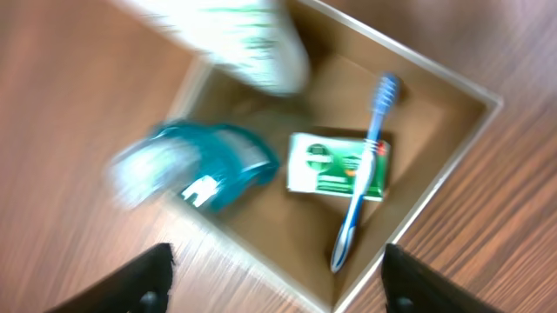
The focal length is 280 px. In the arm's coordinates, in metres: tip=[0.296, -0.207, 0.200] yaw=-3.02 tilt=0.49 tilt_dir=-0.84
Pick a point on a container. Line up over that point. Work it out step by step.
Container: pixel (279, 225)
Going straight down, the gripper lands at: (333, 182)
Gap right in the picture ≈ -0.058 m
Gap up in the picture ≈ -0.052 m
Picture right, in the arm's axes = (cos(yaw), sin(yaw)) = (cos(-3.02), sin(-3.02)) = (-0.993, -0.121)
Picture up, in the arm's axes = (-sin(yaw), cos(yaw)) = (0.121, -0.993)
Move = gap right · picture right + gap up · picture up = -0.058 · (-0.993, -0.121) + (-0.052) · (0.121, -0.993) = (0.051, 0.059) m
Goal = tip + move = (0.296, -0.207) + (0.051, 0.059) = (0.347, -0.148) m
Length of the move = √(0.051² + 0.059²) = 0.078 m
Already lined up (within 0.02 m)? 0.078 ≥ 0.02, so no
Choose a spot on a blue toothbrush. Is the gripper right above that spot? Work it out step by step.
Blue toothbrush: pixel (387, 88)
Going straight down, the gripper lands at: (333, 182)
Gap right in the picture ≈ 0.045 m
Gap up in the picture ≈ 0.086 m
Picture right, in the arm's axes = (cos(yaw), sin(yaw)) = (cos(-3.02), sin(-3.02)) = (-0.993, -0.121)
Picture up, in the arm's axes = (-sin(yaw), cos(yaw)) = (0.121, -0.993)
Move = gap right · picture right + gap up · picture up = 0.045 · (-0.993, -0.121) + 0.086 · (0.121, -0.993) = (-0.034, -0.091) m
Goal = tip + move = (0.296, -0.207) + (-0.034, -0.091) = (0.262, -0.298) m
Length of the move = √((-0.034)² + (-0.091)²) = 0.097 m
Lined up (within 0.02 m)? 0.097 ≥ 0.02, so no
